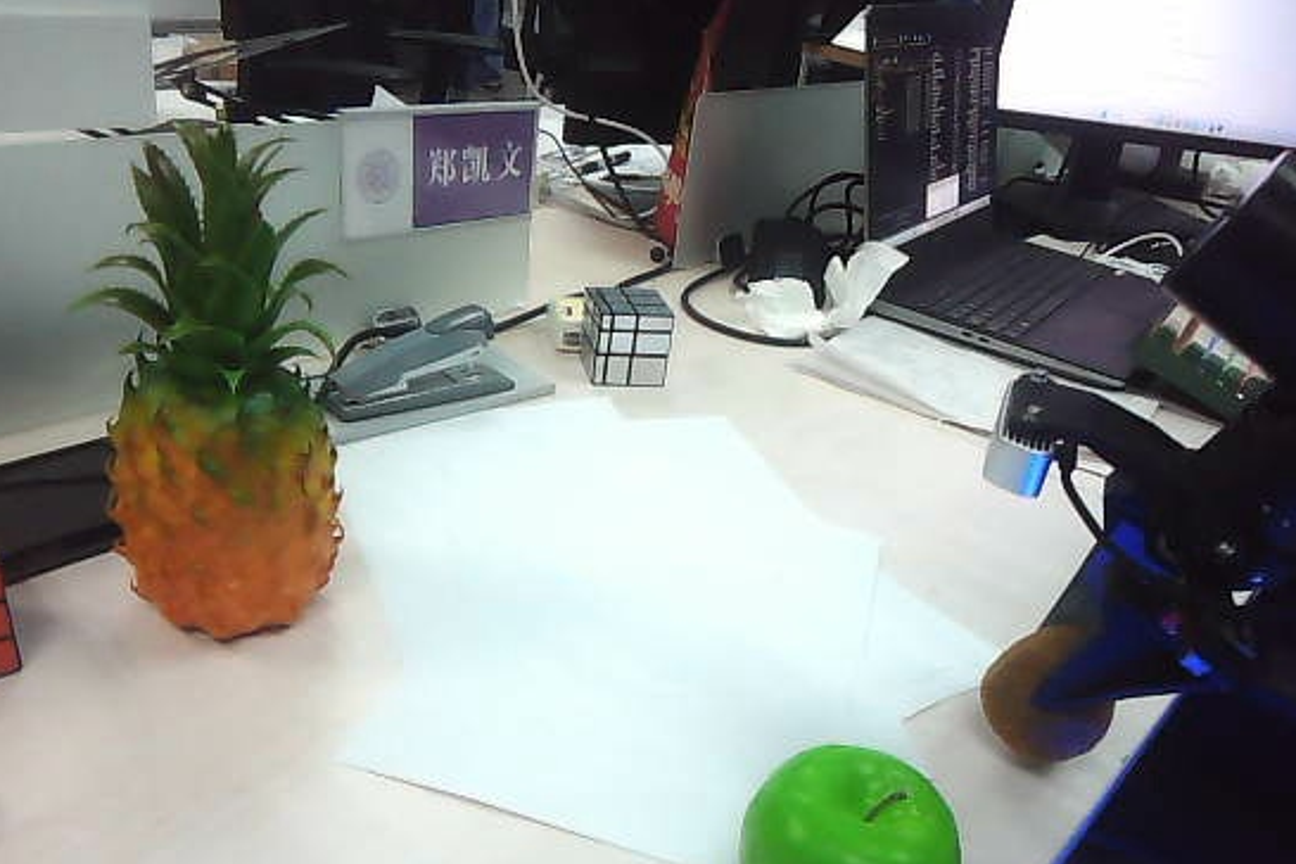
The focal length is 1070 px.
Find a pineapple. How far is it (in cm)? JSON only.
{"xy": [221, 464], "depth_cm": 46.2}
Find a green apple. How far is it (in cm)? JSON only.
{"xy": [850, 831], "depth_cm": 37.1}
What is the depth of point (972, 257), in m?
1.171
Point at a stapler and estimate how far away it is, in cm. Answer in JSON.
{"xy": [433, 366], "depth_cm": 74.2}
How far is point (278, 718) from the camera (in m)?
0.477
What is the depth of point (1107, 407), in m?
0.440
